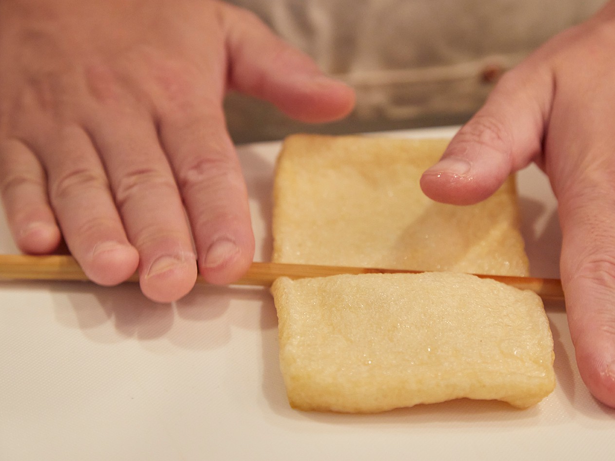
| real length of the fried tofu pouch @ (409, 340) (cm) | 7.9 |
